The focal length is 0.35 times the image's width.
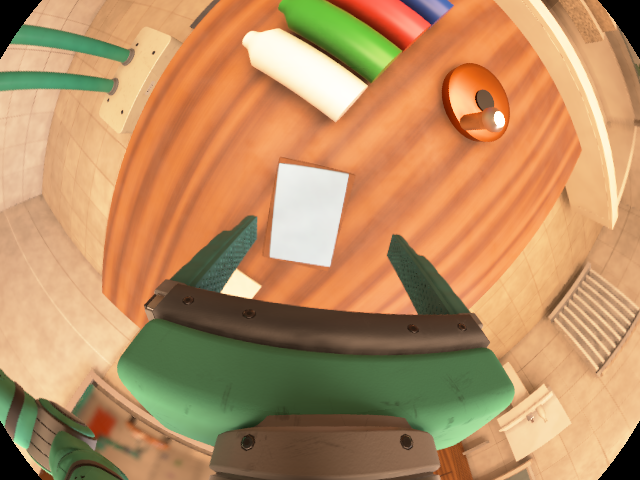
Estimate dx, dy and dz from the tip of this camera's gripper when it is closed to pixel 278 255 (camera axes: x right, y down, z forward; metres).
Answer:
(-0.057, 0.023, 0.071)

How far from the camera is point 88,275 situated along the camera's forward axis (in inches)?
48.13

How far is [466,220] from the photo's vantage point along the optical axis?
0.263 meters

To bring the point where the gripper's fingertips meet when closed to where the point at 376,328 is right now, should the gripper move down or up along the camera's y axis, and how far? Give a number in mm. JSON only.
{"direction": "down", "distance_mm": 34}

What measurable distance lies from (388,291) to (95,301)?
2.261m

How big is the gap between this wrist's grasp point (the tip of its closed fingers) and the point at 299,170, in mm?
85

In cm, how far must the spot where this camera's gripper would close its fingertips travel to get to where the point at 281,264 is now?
10.7

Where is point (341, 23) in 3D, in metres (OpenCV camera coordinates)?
(0.020, -0.205, 0.137)

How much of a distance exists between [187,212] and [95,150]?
5.672 ft

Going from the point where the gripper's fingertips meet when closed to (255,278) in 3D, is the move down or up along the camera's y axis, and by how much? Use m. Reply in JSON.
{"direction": "down", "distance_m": 0.058}

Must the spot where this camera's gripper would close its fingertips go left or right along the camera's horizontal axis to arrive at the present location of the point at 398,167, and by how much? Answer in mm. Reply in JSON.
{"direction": "right", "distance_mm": 89}

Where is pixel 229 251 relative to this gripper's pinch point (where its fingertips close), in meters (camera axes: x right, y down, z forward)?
(-0.064, 0.011, -0.070)

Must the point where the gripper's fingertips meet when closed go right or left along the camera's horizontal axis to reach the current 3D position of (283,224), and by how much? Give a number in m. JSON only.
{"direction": "left", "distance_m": 0.048}

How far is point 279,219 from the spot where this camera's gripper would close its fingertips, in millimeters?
77

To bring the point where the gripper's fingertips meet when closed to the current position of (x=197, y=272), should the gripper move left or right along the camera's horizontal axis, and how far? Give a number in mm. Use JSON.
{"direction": "left", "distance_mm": 68}

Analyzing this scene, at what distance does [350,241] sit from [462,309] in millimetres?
185

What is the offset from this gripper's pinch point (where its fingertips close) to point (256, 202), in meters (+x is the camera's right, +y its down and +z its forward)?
(-0.082, -0.042, 0.052)

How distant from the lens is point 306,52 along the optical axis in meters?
0.153

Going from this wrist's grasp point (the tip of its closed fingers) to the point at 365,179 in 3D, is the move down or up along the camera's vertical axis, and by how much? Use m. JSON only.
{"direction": "up", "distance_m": 0.067}

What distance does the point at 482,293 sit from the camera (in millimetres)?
311
